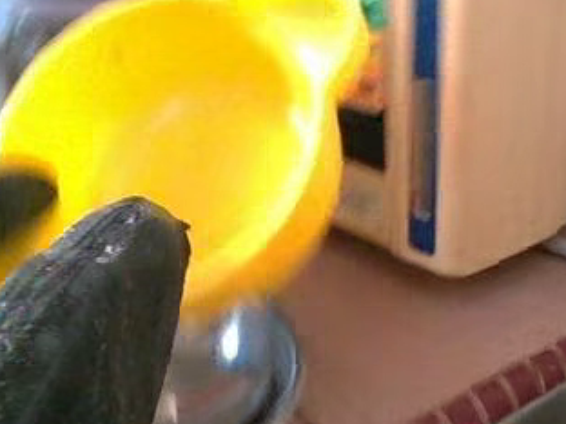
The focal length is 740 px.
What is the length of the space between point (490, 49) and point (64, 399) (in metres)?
0.29

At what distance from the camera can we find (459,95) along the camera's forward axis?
1.061 ft

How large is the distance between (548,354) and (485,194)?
8.4cm

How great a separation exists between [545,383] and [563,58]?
165mm

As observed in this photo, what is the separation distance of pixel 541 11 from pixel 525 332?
159 mm

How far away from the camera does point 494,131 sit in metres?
0.34

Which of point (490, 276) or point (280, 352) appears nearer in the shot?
point (280, 352)

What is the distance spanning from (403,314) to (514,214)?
0.08 metres

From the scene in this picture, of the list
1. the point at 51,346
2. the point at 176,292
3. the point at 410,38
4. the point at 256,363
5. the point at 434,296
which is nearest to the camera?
the point at 51,346

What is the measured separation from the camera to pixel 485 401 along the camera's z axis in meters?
0.31

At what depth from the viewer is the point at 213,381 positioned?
279mm

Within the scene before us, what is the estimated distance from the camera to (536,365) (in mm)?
327

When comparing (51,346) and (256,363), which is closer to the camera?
(51,346)

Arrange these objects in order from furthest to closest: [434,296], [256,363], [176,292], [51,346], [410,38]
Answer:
[434,296] > [410,38] > [256,363] > [176,292] > [51,346]

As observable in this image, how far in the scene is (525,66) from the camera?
34.0 centimetres

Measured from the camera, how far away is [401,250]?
377 mm

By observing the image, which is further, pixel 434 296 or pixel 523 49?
pixel 434 296

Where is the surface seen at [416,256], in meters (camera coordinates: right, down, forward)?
(0.070, 0.023, 0.370)

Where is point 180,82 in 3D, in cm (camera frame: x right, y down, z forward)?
(-4.1, -5.3, 30.4)

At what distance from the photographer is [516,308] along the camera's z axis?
1.206 feet

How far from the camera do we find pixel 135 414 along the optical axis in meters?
0.08

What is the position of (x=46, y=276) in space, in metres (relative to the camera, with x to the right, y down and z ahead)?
(-0.023, 0.006, 0.076)

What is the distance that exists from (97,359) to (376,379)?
0.865 feet
